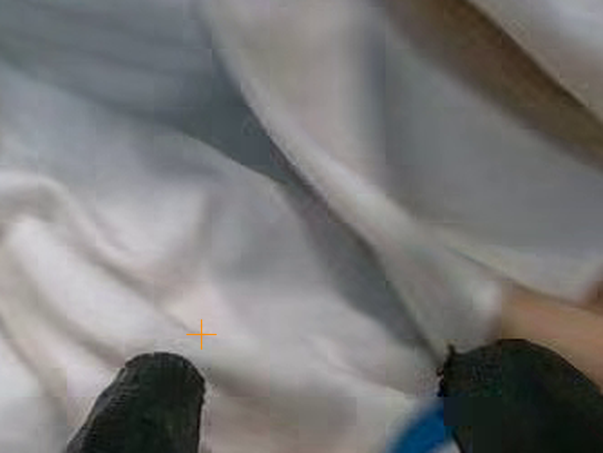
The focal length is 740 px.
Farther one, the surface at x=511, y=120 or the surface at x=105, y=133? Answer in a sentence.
I'd go with the surface at x=105, y=133.
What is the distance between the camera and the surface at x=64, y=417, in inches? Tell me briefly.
4.1 in, roughly.
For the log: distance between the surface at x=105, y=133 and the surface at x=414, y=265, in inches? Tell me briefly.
~2.7 in
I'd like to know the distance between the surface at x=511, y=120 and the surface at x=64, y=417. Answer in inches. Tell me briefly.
Looks like 3.0 in.
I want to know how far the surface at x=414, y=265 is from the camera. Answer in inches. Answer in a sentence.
Its depth is about 4.1 in.
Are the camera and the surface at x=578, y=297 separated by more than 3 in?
Yes.
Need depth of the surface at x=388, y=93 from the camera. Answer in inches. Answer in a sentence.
Its depth is about 4.2 in.
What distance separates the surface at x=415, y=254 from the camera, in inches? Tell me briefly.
4.1 in or so.
